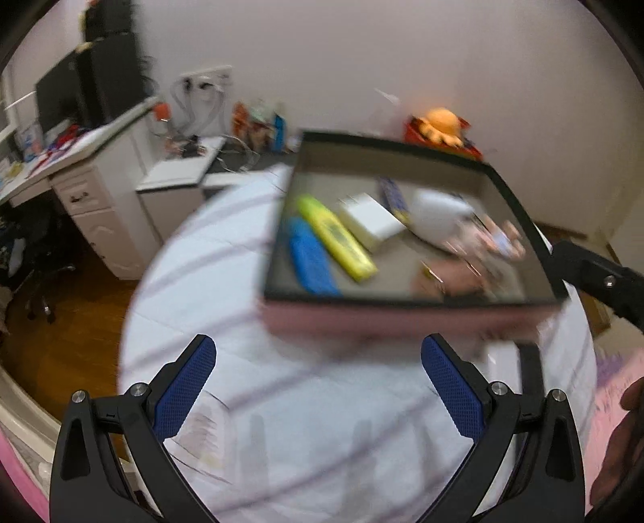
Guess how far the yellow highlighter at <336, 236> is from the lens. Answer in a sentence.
From the lens, the yellow highlighter at <336, 236> is about 0.223 m away.
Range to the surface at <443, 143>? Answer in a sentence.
Looking through the camera, the surface at <443, 143> is about 0.833 m away.
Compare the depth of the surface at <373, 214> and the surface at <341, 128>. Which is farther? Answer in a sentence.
Comparing how far the surface at <373, 214> and the surface at <341, 128> are from the camera, the farther is the surface at <341, 128>.
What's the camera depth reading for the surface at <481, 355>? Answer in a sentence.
The camera is separated from the surface at <481, 355> by 0.171 m.
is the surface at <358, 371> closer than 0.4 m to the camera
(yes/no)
Yes.
